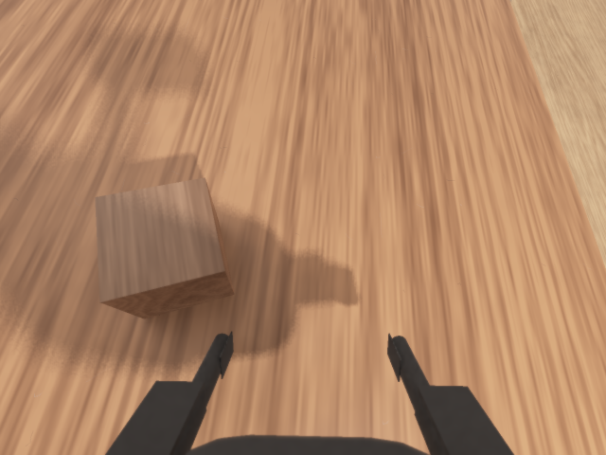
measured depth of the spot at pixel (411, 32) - 29.5 centimeters
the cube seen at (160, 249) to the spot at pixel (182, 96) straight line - 15.0 centimeters
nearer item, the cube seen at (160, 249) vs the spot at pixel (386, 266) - the cube seen at (160, 249)
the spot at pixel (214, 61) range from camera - 24.6 centimeters
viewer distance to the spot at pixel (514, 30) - 31.9 centimeters
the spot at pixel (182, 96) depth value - 22.7 centimeters
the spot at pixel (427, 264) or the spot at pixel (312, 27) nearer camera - the spot at pixel (427, 264)
